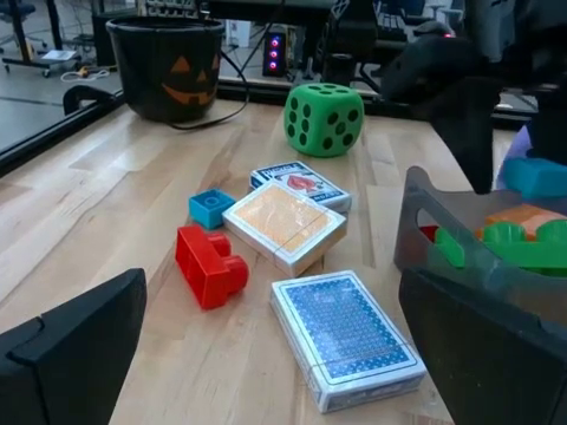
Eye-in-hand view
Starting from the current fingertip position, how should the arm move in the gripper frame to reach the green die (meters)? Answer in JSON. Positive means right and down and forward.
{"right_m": 0.092, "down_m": -0.012, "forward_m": 0.403}
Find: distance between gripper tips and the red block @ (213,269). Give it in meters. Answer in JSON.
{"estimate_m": 0.167}
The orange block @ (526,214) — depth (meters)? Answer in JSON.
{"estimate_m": 0.293}
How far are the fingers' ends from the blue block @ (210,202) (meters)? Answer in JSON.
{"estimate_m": 0.269}
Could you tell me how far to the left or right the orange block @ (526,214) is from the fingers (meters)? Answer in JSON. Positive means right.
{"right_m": 0.209}
